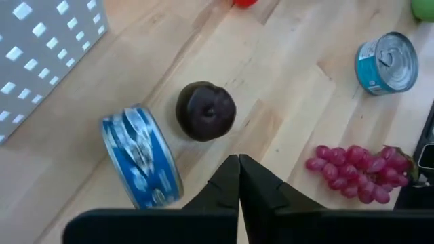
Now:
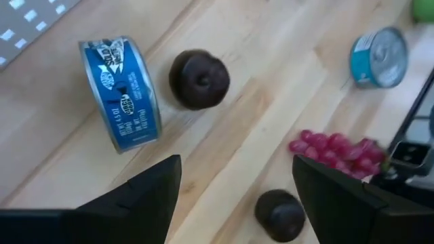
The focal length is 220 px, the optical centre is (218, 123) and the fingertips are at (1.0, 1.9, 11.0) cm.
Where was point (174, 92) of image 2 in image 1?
[182, 126]
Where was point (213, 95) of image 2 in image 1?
[220, 125]
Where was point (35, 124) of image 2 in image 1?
[51, 175]
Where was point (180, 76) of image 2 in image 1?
[186, 112]
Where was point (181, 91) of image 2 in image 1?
[189, 126]
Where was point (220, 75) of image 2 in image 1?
[225, 104]
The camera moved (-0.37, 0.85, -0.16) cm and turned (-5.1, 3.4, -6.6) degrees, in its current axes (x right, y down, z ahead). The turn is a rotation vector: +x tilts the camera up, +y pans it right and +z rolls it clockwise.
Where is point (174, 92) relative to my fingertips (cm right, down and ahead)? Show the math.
Match in image 1: (182, 126)
Lens distortion: small
With the camera's turn undone = (182, 126) rotated by (5.1, -3.4, 6.6) degrees = (169, 101)
Parallax in y = 101 - 92 = 9 px, too small to triangulate
Depth by eye ~ 19.2 cm
Right of the camera = (x - centre x) * depth / focal length = (174 - 218) * 19.2 / 220 = -3.8 cm
Down from the camera = (y - centre y) * depth / focal length = (92 - 123) * 19.2 / 220 = -2.7 cm
Offset = (right, down, depth) - fingertips = (-3.8, -2.7, 19.2) - (1.0, 1.9, 11.0) = (-4.8, -4.6, 8.2) cm
Between the fingers? no
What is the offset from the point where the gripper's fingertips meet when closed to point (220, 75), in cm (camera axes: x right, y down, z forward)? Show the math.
Match in image 1: (225, 104)
Lens distortion: small
With the camera's turn undone = (225, 104) rotated by (5.1, -3.4, 6.6) degrees = (215, 84)
Parallax in y = 84 - 75 = 9 px, too small to triangulate
Depth by eye ~ 19.3 cm
Right of the camera = (x - centre x) * depth / focal length = (220 - 218) * 19.3 / 220 = 0.2 cm
Down from the camera = (y - centre y) * depth / focal length = (75 - 123) * 19.3 / 220 = -4.2 cm
Offset = (right, down, depth) - fingertips = (0.2, -4.2, 19.3) - (1.0, 1.9, 11.0) = (-0.8, -6.1, 8.3) cm
Between the fingers? no
